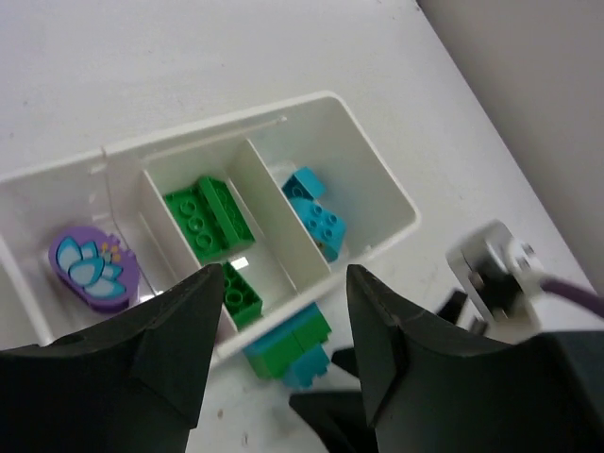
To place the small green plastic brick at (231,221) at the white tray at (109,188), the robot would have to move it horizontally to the left in the image.
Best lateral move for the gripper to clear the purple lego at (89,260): right.
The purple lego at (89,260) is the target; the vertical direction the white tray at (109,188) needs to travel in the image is down.
